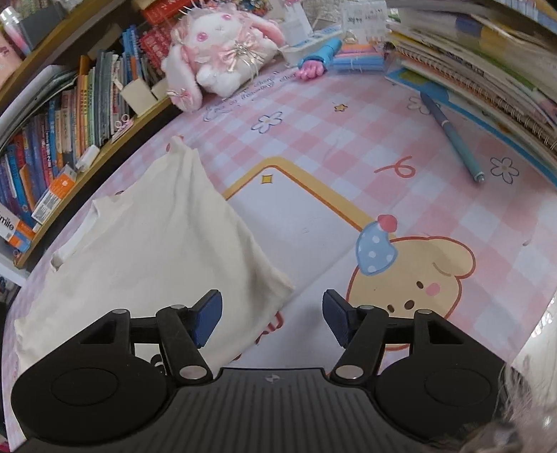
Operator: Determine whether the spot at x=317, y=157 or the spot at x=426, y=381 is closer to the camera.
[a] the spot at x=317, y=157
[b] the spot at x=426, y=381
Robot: b
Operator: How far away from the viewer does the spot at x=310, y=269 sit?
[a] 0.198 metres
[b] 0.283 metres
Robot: a
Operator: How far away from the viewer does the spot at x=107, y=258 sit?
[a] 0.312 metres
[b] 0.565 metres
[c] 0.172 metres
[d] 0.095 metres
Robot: a
